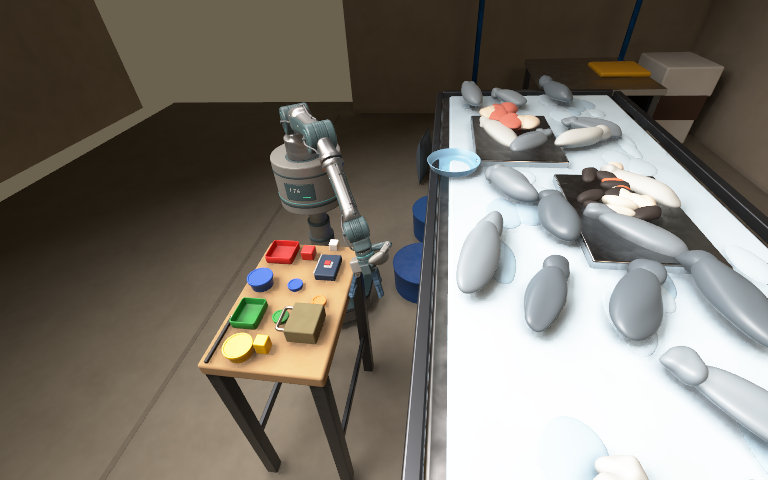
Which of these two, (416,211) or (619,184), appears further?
(416,211)

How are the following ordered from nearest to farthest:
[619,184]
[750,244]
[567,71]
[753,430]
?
[753,430], [750,244], [619,184], [567,71]

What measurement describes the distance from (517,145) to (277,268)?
1.319 meters

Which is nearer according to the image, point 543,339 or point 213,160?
point 543,339

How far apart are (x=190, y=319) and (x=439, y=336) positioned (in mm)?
1920

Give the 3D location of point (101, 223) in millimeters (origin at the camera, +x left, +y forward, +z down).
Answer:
(2557, 3296, -149)

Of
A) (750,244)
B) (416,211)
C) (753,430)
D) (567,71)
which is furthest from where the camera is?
(567,71)

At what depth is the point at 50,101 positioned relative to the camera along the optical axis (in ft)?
14.789

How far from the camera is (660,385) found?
898 millimetres

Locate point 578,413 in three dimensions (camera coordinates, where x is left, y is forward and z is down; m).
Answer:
(-0.456, 0.855, 0.407)

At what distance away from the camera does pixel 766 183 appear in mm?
3144

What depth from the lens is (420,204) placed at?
2.882 metres

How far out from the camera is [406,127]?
4701mm

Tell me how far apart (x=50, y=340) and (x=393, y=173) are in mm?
2947

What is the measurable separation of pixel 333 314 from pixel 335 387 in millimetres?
887

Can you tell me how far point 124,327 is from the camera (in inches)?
91.89

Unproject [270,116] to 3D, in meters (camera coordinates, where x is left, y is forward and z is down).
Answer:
(1.646, 5.281, -1.791)

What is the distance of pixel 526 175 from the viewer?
5.619 feet

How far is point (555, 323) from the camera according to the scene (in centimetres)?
105.8

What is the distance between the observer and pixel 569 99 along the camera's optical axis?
232.6cm

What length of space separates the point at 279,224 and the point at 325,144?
6.663 ft

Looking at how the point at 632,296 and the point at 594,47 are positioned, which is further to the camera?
the point at 594,47

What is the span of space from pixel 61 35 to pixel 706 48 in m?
7.613
